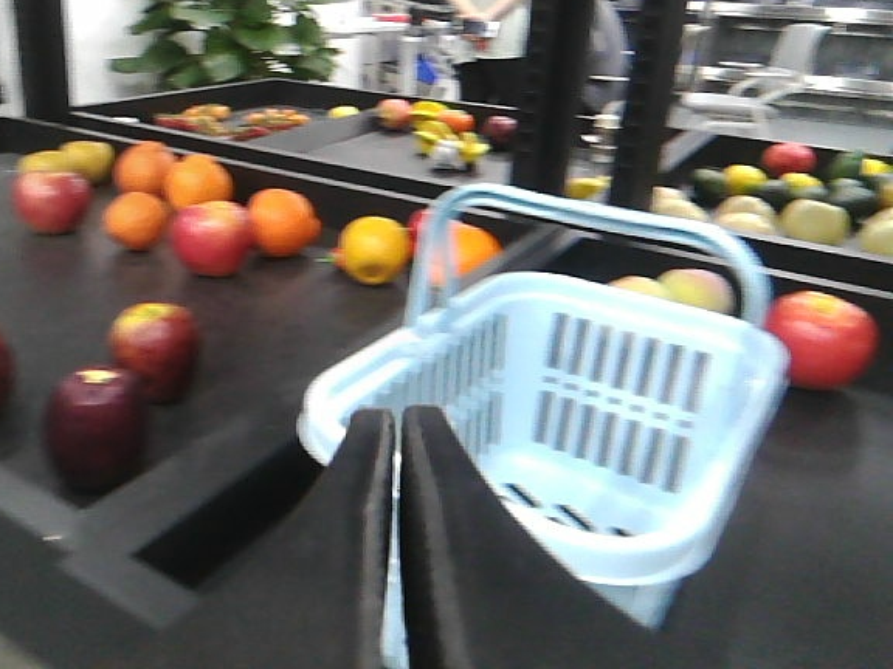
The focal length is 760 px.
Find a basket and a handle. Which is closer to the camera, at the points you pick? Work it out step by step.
Basket: at (611, 409), depth: about 55.4 cm
Handle: at (580, 212), depth: about 39.4 cm
Compare the depths: 39.4 < 55.4
Answer: handle
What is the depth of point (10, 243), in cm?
102.7
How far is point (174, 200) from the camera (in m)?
1.15
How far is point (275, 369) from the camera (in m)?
0.73
